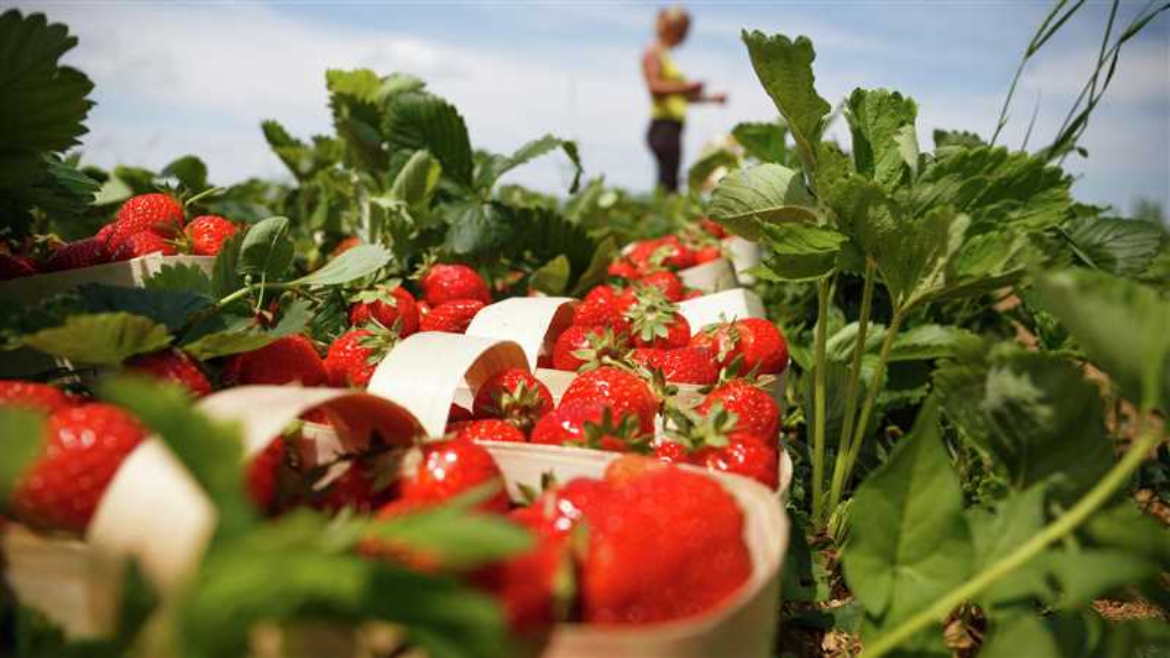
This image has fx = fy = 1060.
Question: How wide do my fingers need to spread to hold the green stalk at pixel (853, 385)? Measure in inches.
Answer: roughly 0.2 in

Question: Determine the physical width of the ripe strawberry at pixel (660, 546). Measure in inches.
Answer: roughly 1.7 in

Question: How long is the large green leaf at pixel (907, 528) at its longest point? Measure in inches.
Answer: roughly 2.6 in

